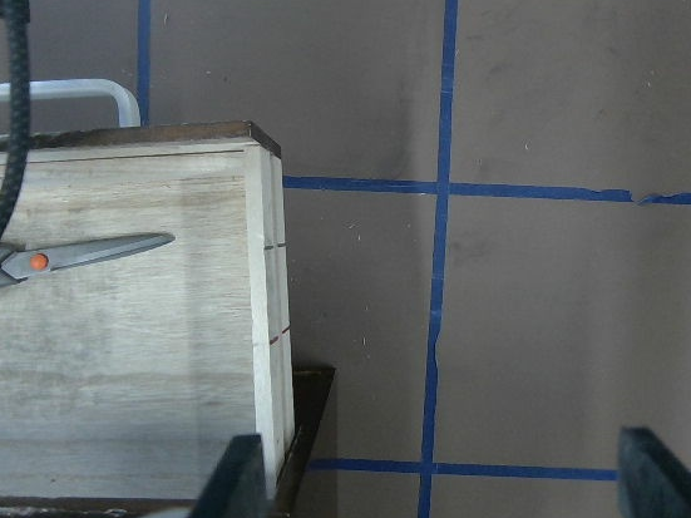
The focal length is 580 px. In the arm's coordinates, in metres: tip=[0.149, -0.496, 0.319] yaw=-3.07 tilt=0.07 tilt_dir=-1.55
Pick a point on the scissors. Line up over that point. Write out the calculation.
Scissors: at (13, 266)
Going straight down, the gripper lands at: (411, 286)
Gap right in the image ≈ -0.247 m
Gap up in the image ≈ 0.036 m
Image right, in the arm's axes = (cos(yaw), sin(yaw)) = (cos(-3.07), sin(-3.07)) = (-0.997, -0.072)
Image up, in the arm's axes = (-sin(yaw), cos(yaw)) = (0.072, -0.997)
Move = gap right × image right + gap up × image up = -0.247 × (-0.997, -0.072) + 0.036 × (0.072, -0.997) = (0.249, -0.018) m
Goal = tip + move = (0.149, -0.496) + (0.249, -0.018) = (0.398, -0.514) m
Distance to move = √(0.249² + (-0.018)²) = 0.250 m
Lined up before moving (within 0.02 m)? 0.250 ≥ 0.02, so no
